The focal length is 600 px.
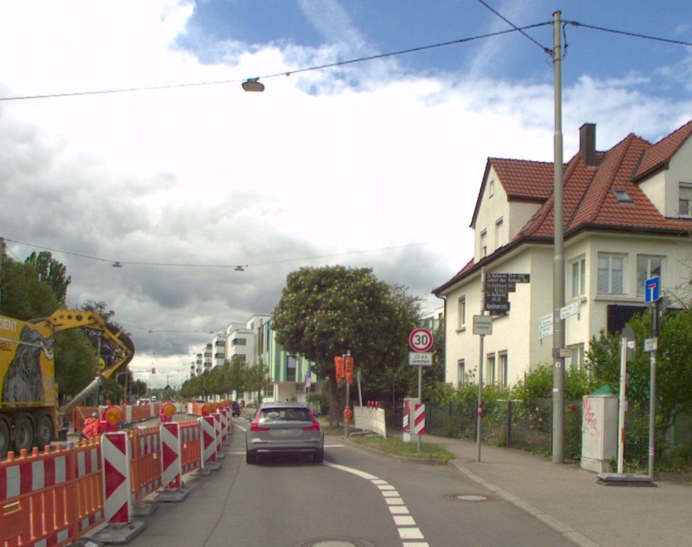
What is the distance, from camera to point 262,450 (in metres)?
12.7

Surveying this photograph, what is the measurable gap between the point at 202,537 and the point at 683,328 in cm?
982

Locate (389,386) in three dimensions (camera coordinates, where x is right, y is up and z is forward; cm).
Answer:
(248, -631, 3345)

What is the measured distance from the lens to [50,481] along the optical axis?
517 cm

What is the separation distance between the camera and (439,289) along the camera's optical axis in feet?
106

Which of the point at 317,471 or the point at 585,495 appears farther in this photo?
the point at 317,471

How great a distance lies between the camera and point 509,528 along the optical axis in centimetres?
657

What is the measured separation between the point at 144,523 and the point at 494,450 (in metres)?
11.0

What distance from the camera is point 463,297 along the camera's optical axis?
30.3 meters

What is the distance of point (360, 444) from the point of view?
57.8 ft

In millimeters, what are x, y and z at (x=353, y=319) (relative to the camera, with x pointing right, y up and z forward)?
(317, -1851, 24365)

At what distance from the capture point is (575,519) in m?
6.76

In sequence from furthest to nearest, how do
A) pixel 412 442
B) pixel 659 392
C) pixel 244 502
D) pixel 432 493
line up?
pixel 412 442
pixel 659 392
pixel 432 493
pixel 244 502

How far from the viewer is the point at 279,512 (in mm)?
7450

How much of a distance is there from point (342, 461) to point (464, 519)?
7.37 m

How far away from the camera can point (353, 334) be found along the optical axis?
23889 mm

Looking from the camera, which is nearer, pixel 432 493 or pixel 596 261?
pixel 432 493

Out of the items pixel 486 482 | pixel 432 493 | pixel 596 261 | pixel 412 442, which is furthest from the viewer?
pixel 596 261

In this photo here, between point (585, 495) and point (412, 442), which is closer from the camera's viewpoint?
point (585, 495)

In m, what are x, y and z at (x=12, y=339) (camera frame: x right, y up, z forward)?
(-8.84, -1.71, 15.53)

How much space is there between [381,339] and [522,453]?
11.1 m

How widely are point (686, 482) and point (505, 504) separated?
14.6 feet

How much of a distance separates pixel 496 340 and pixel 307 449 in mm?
14843
